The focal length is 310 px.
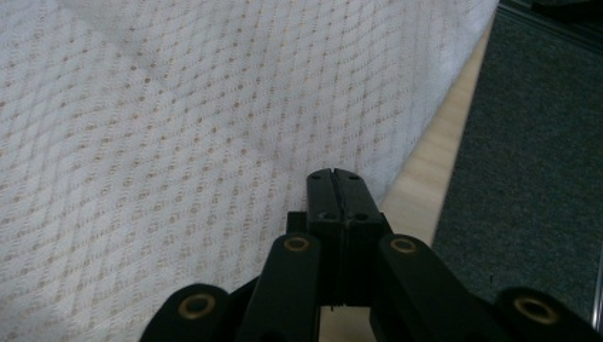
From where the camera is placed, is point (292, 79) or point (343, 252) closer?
point (343, 252)

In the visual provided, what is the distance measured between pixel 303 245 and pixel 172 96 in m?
0.11

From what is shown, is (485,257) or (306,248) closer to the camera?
(306,248)

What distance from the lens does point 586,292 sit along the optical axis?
2.797 ft

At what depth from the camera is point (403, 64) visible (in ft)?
0.51

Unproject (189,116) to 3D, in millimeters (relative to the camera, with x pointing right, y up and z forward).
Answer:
(-53, 26, 147)

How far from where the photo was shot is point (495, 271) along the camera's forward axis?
2.778 ft

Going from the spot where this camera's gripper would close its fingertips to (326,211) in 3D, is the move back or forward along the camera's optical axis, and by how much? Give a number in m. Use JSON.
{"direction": "back", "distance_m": 0.030}

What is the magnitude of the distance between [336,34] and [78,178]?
137 mm

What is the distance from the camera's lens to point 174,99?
0.488 ft

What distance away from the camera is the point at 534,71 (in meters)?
1.02

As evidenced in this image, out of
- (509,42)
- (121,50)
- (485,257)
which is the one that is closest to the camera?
(121,50)

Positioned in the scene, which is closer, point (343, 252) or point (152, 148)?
point (343, 252)

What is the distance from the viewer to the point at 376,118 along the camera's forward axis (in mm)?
150

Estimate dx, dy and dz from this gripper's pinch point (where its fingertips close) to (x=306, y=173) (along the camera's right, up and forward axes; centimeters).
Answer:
(-0.6, 0.5, 3.2)

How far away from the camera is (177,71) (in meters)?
0.15

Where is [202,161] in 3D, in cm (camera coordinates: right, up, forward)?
(-4.5, 0.4, 14.1)

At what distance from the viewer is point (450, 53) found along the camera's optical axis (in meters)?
0.16

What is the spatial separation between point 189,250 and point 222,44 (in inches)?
3.87

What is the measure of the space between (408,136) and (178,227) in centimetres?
11.4

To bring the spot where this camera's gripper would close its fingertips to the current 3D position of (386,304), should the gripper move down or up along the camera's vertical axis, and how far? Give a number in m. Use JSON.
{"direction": "down", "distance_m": 0.024}

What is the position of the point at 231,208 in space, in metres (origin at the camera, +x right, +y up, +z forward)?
(-0.031, -0.017, 0.135)

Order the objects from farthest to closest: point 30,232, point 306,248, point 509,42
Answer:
1. point 509,42
2. point 30,232
3. point 306,248

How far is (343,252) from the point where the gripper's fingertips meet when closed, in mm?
36

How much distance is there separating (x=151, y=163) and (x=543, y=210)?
43.36 inches

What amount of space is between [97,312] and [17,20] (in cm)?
14.0

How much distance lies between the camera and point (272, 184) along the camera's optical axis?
140 mm
